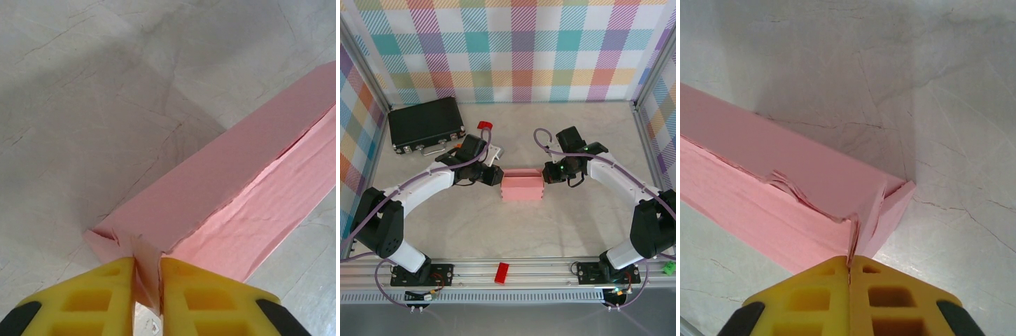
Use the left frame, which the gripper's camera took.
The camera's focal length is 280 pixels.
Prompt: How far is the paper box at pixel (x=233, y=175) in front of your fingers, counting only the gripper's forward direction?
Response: Roughly 2.8 cm.

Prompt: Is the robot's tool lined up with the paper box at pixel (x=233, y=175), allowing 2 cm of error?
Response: No.

